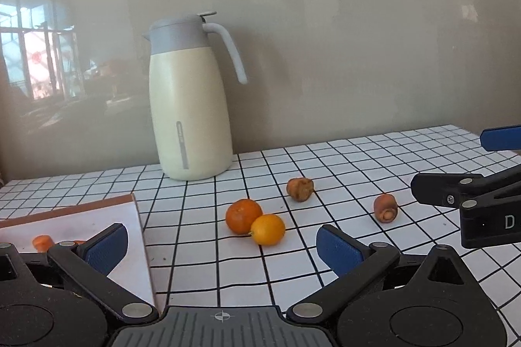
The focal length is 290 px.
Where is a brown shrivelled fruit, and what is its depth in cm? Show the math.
Position in the image: (299, 188)
Opposite edges: (299, 177), (301, 202)
Size in pixels = √((301 − 299)² + (202 − 177)²) = 25 px
Actual size ≈ 3.3 cm
Distance from the camera = focal length × actual size / size in pixels = 290 × 3.3 / 25 = 38.3 cm
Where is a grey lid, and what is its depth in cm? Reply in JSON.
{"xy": [179, 37], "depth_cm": 42.1}
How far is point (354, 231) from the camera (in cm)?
29.8
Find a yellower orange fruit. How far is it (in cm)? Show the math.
Position in the image: (268, 229)
Opposite edges: (250, 231), (285, 229)
Size in pixels = √((285 − 250)² + (231 − 229)²) = 35 px
Actual size ≈ 3.7 cm
Distance from the camera = focal length × actual size / size in pixels = 290 × 3.7 / 35 = 30.7 cm
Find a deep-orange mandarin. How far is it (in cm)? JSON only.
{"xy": [243, 215], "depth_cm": 31.3}
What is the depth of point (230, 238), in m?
0.32
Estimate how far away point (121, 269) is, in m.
0.28
